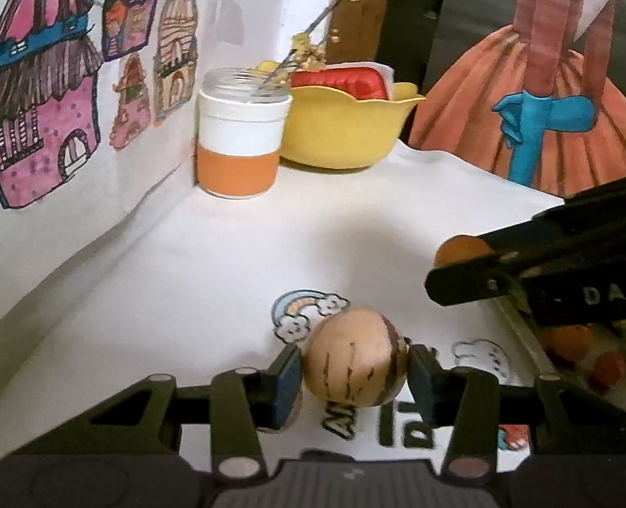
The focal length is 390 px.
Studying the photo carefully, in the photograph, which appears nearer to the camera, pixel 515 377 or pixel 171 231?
pixel 515 377

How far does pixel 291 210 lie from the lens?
350mm

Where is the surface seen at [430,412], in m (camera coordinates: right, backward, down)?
(0.034, -0.106, 0.047)

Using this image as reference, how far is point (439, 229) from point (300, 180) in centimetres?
15.2

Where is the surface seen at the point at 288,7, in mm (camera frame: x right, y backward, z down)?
(-45, -498, -365)

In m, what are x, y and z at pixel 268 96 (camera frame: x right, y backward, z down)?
(-0.040, -0.311, -0.133)

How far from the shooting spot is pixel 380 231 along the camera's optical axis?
34.1 centimetres

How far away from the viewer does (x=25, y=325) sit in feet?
0.543

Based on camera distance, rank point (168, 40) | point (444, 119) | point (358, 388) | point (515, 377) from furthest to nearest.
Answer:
point (444, 119) → point (168, 40) → point (515, 377) → point (358, 388)

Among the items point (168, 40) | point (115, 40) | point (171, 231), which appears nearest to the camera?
point (115, 40)

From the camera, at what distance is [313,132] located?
1.263 feet

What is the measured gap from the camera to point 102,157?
198 millimetres

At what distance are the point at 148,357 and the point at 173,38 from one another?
220 millimetres

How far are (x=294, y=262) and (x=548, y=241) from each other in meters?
0.175

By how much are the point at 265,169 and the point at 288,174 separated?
0.235 feet

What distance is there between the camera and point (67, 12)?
0.430 feet

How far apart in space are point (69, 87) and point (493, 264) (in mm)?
215

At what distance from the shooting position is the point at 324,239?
1.037ft

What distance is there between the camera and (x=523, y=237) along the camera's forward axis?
0.172 m

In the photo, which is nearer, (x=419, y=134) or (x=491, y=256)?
(x=491, y=256)

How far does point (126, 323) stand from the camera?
206 mm

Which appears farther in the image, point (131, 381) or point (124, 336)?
point (124, 336)

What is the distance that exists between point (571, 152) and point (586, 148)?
0.137ft
